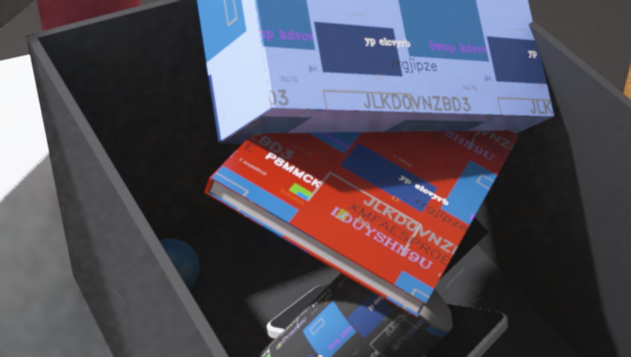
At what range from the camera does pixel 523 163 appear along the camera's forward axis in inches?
30.42

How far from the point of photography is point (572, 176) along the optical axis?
72.3 cm

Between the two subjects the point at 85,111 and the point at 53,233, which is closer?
the point at 85,111

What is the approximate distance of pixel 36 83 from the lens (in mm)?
720

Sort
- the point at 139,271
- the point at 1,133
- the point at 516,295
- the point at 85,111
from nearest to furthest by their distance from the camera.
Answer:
the point at 139,271 → the point at 85,111 → the point at 516,295 → the point at 1,133

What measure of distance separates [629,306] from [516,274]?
131mm

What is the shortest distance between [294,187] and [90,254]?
20.0cm

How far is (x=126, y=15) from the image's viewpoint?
0.722 meters

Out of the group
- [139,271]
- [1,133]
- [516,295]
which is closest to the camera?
[139,271]

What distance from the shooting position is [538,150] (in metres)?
0.750

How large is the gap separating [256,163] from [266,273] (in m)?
0.251

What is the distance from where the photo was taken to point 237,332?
2.624 ft

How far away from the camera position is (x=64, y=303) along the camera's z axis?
0.824m

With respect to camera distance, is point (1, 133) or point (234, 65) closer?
point (234, 65)

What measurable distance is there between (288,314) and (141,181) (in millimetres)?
169

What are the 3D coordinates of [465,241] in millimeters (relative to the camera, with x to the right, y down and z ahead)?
(95, 40, 698)

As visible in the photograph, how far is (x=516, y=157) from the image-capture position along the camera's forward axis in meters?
0.779

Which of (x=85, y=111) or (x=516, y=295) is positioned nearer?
(x=85, y=111)

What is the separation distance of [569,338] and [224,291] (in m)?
0.257

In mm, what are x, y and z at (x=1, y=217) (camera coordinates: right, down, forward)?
(-256, 32, 895)

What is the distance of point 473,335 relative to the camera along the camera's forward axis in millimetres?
662

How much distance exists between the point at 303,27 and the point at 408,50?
0.241 feet

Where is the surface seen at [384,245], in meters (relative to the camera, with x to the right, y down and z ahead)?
(0.037, 0.036, 0.591)
